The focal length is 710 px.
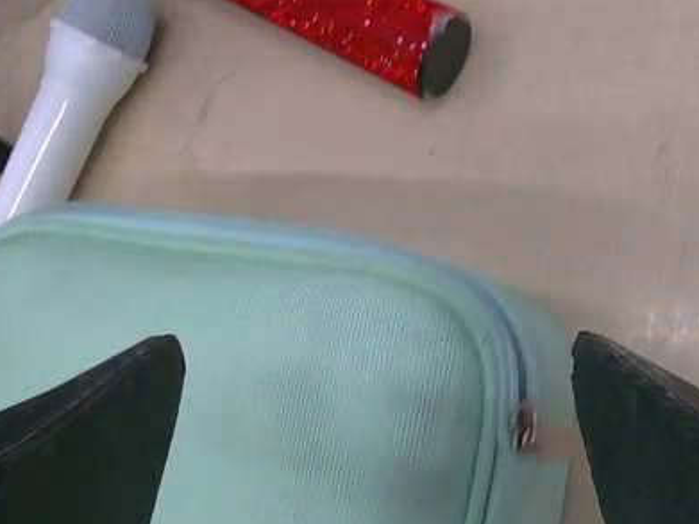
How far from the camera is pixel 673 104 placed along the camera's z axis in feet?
0.88

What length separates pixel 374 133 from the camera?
0.32 m

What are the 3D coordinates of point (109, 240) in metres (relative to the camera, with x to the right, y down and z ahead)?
(-0.084, -0.008, 0.251)

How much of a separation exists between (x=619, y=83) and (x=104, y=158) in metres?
0.27

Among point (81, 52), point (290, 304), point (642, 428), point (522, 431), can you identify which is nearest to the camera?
point (642, 428)

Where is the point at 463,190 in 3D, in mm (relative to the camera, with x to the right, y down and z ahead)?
(49, -30, 298)

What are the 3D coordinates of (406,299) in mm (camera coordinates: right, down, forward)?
(16, 11, 201)

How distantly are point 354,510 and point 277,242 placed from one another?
0.275 feet

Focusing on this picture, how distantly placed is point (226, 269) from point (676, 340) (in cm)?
16.5

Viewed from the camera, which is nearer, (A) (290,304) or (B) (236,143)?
(A) (290,304)

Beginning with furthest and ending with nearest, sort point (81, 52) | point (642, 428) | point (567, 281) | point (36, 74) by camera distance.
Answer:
point (36, 74)
point (81, 52)
point (567, 281)
point (642, 428)

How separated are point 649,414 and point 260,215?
0.841 feet

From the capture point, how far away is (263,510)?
21.3 cm

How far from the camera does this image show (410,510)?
0.19 metres

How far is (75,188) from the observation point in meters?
0.39

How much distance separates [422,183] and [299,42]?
0.10 meters

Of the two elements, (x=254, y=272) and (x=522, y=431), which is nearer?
(x=522, y=431)

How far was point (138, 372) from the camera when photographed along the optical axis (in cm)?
12.5

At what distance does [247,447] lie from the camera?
0.22 meters

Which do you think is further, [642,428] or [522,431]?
[522,431]

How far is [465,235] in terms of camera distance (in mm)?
295

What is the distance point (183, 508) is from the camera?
0.22 metres

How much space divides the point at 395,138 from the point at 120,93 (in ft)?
0.51
